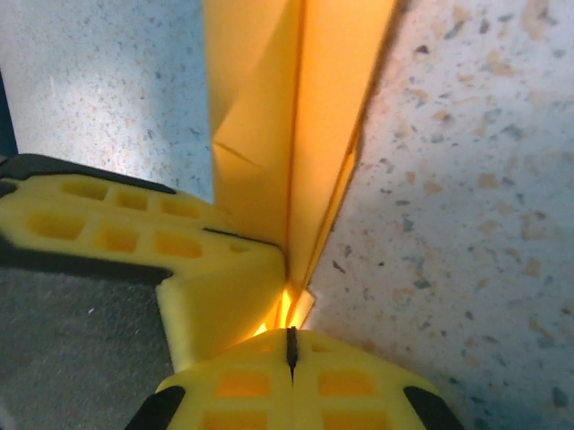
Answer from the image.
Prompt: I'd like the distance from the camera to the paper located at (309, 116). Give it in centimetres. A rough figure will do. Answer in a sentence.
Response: The paper located at (309, 116) is at a depth of 8 centimeters.

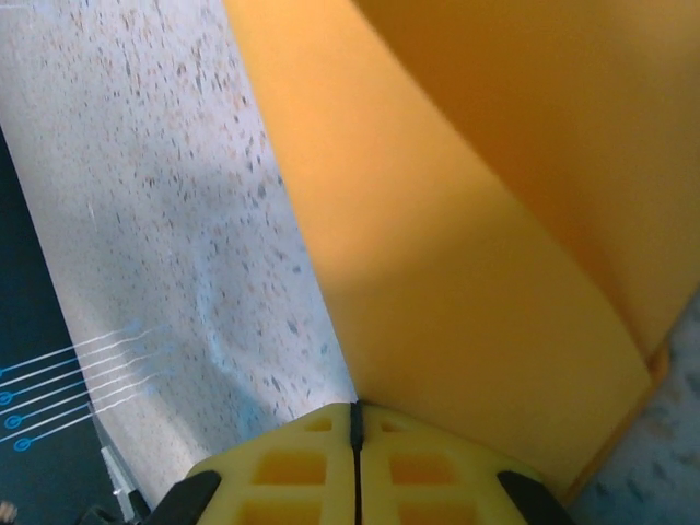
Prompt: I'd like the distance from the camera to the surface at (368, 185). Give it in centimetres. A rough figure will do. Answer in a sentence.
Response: The surface at (368, 185) is at a depth of 7 centimeters.

